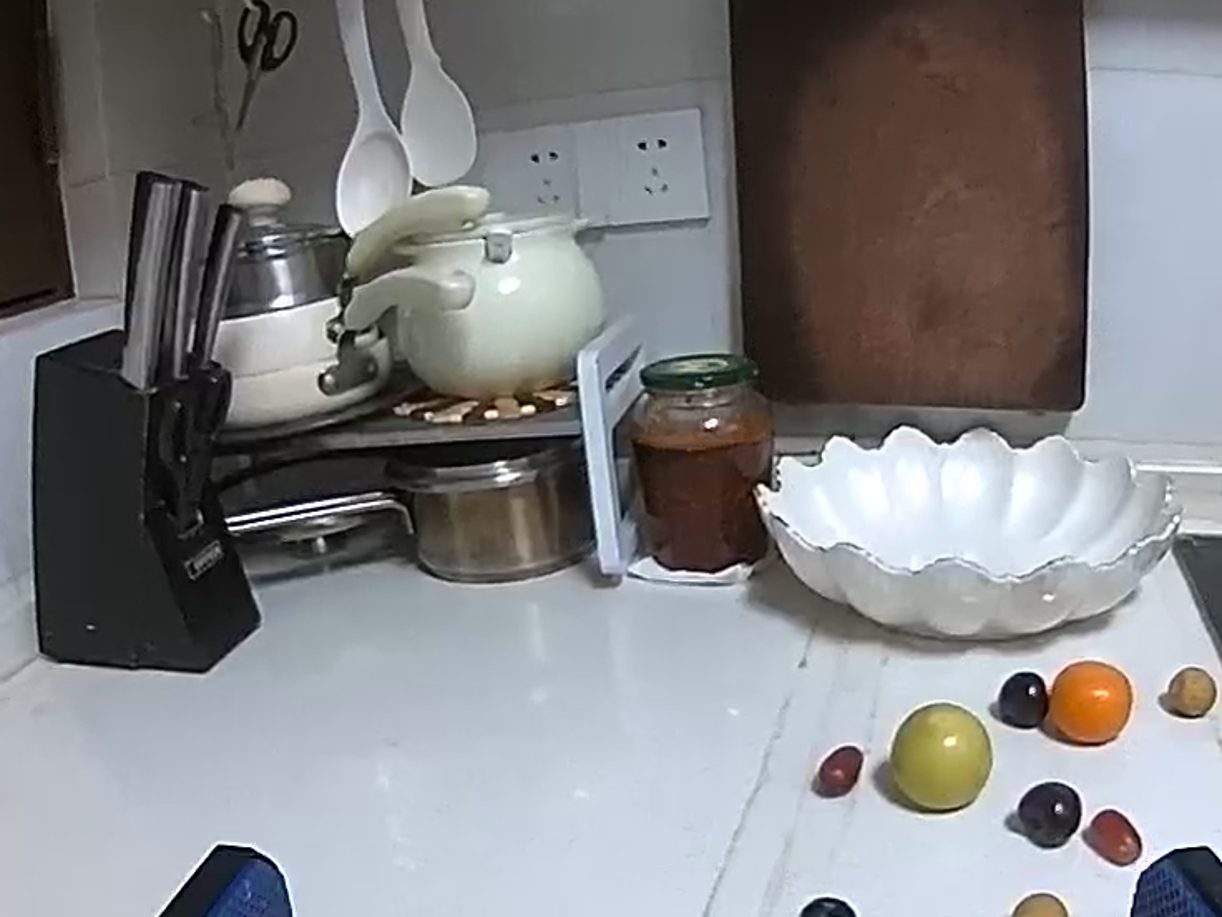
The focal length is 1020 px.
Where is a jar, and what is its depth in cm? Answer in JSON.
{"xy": [699, 434], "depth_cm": 69.1}
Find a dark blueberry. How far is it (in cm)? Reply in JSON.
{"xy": [1050, 809], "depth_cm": 41.6}
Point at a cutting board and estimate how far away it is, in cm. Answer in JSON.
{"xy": [910, 135], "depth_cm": 69.7}
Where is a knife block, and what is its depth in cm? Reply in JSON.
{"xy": [136, 568], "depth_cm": 60.8}
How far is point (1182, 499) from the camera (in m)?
0.763
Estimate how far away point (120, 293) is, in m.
0.769
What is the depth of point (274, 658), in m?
0.653
